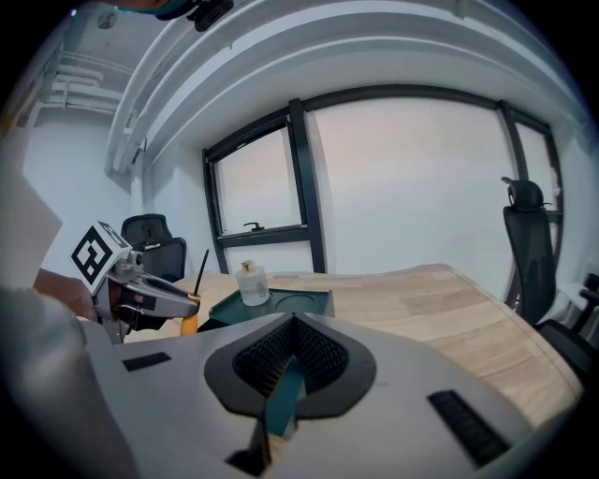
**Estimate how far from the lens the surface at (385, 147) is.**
66.6 centimeters.

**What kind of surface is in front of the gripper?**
It is a light wood-grain tabletop.

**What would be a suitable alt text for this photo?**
A wide-angle view from a gripper facing a table in a white-walled room with dark-framed windows.

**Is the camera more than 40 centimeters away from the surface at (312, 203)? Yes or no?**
Yes.

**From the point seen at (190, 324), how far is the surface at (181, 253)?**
90.1 centimeters.

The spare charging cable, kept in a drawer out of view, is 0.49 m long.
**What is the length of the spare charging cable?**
0.49 m

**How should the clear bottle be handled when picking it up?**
Grip it gently around its body and keep it upright, as it may be breakable.

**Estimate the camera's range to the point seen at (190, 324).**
16.2 centimeters.

